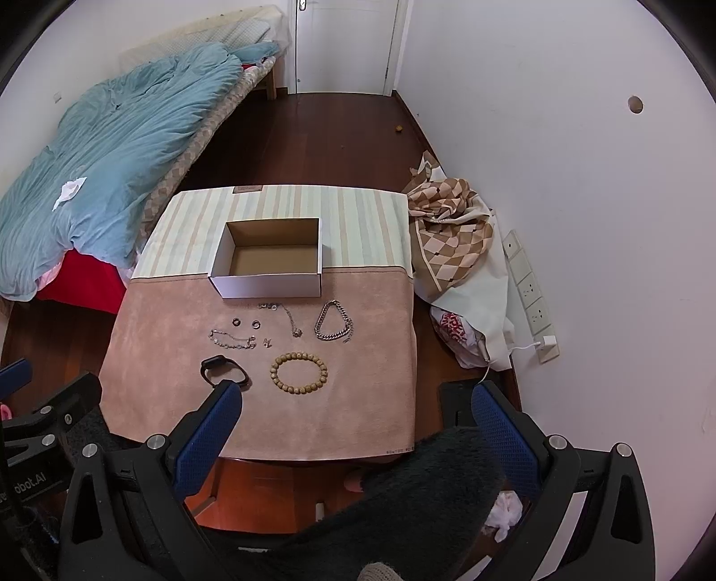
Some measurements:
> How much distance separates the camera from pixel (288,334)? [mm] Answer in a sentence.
I'd say 435 mm.
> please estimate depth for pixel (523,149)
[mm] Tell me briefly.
Looks like 675 mm.
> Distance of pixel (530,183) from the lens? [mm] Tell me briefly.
Roughly 684 mm from the viewpoint.
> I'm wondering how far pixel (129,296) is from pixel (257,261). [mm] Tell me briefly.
298 mm
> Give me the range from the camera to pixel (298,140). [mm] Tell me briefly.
Roughly 1490 mm.
